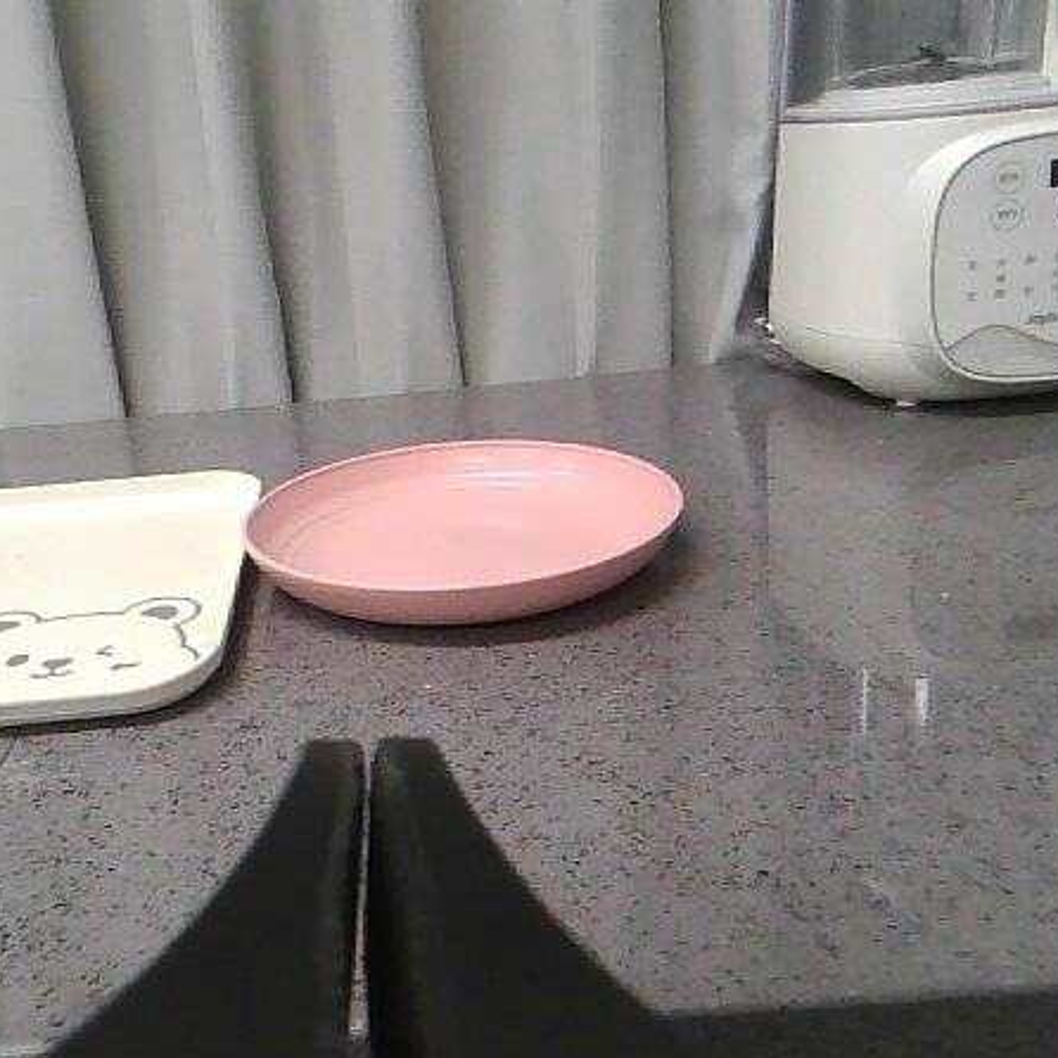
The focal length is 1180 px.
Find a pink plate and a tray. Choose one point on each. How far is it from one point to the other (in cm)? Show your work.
Pink plate: pixel (489, 527), depth ~ 56.5 cm
Tray: pixel (77, 598), depth ~ 53.2 cm
Gap across the image ~ 19.3 cm
Depth gap = 56.5 - 53.2 = 3.3 cm
Straight-line distance = sqrt(gap across the image**2 + depth gap**2) = sqrt(19.3**2 + 3.3**2) = 19.6 cm
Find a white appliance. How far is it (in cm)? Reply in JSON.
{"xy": [952, 164], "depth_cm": 62.3}
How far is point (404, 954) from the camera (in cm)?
8.2
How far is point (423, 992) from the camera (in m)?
0.07
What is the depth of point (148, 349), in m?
0.89
